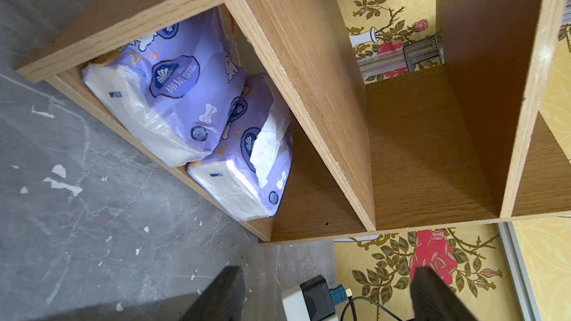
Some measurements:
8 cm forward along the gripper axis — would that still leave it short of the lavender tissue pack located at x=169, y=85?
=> yes
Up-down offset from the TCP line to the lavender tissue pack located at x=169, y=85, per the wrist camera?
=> up by 1.7 cm
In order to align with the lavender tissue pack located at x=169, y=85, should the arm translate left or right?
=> left
